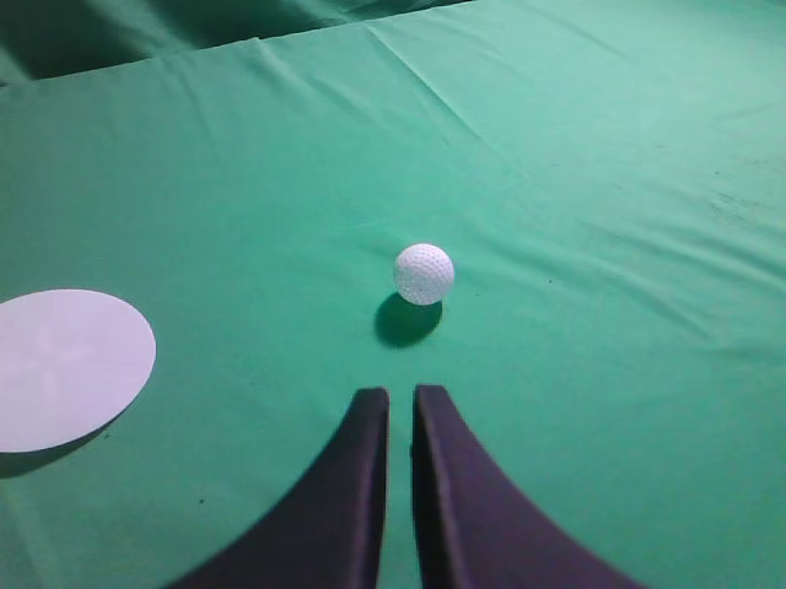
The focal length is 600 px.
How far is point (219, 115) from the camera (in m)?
0.570
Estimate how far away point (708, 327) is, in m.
0.385
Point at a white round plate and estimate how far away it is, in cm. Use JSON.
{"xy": [77, 349], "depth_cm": 36.2}
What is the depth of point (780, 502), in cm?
30.4
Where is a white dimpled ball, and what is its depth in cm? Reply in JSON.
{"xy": [424, 266], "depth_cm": 36.7}
